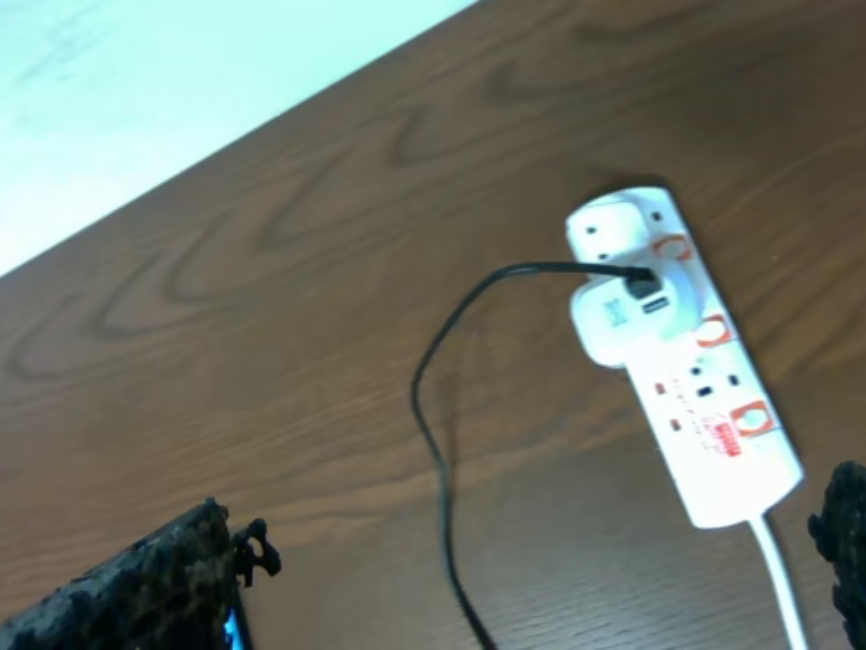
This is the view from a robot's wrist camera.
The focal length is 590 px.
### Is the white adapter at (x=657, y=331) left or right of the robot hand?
right

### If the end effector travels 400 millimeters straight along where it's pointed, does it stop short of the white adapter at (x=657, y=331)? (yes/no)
no

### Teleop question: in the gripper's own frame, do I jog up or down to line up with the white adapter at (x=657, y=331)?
down

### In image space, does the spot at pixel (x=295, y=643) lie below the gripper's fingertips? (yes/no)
yes

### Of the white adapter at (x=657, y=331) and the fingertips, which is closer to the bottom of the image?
the fingertips

